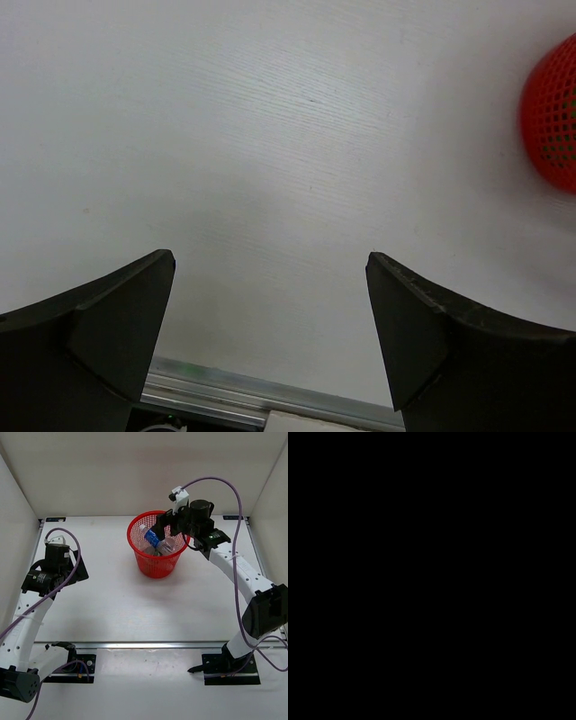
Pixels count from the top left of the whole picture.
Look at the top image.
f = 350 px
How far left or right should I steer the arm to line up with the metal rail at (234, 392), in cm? 4.4 cm to the left
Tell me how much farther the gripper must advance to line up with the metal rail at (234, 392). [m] 0.013 m
